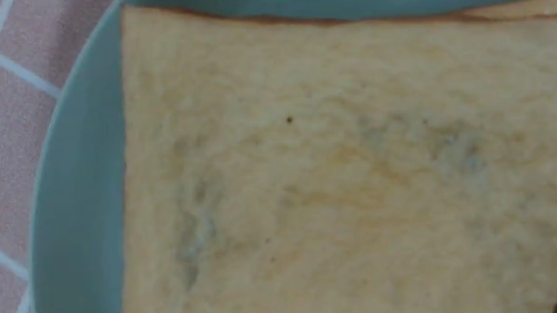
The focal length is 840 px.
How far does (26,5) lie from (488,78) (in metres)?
0.156

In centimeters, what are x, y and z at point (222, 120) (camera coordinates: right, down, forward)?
(-1.1, -0.7, 16.5)

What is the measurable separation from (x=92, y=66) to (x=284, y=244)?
0.265 ft

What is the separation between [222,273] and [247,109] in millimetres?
33

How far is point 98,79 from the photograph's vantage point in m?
0.217

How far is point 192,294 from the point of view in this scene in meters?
0.170

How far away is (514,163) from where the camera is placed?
142 millimetres

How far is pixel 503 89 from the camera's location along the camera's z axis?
144 mm

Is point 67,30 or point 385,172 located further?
point 67,30

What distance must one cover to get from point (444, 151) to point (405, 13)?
6.3cm

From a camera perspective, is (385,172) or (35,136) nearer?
(385,172)

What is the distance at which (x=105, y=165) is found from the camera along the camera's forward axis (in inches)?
9.02

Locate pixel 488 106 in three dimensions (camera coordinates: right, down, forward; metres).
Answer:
(0.037, -0.009, 0.146)

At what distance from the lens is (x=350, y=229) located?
156 millimetres

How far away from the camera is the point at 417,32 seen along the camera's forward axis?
0.148 meters

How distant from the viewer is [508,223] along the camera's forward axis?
140mm

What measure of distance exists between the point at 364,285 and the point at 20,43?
0.474 ft

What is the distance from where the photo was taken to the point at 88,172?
0.744 ft

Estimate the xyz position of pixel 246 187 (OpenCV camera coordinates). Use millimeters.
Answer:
(-6, 6, 165)

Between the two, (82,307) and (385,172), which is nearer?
(385,172)

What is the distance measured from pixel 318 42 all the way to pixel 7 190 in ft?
0.432
